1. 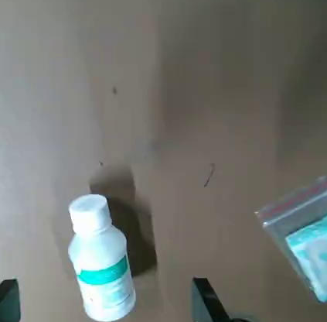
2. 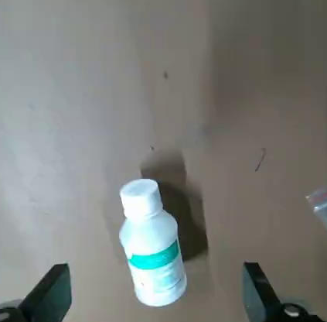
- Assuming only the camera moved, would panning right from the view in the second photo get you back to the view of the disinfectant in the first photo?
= yes
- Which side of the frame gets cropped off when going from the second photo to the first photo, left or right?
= left
